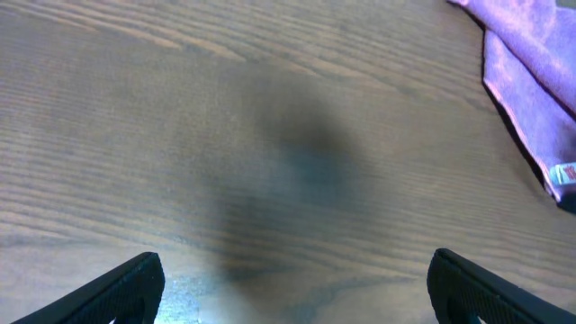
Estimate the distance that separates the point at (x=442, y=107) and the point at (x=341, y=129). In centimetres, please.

~12.0 cm

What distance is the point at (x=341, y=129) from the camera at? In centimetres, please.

~27.5 cm

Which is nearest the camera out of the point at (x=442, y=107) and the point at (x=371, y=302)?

the point at (x=371, y=302)

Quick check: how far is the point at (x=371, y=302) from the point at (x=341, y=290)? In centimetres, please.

~2.6 cm

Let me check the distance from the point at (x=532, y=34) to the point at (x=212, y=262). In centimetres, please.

~44.7 cm

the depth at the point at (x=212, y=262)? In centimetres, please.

~21.7 cm

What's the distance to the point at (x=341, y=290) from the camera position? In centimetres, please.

~22.7 cm

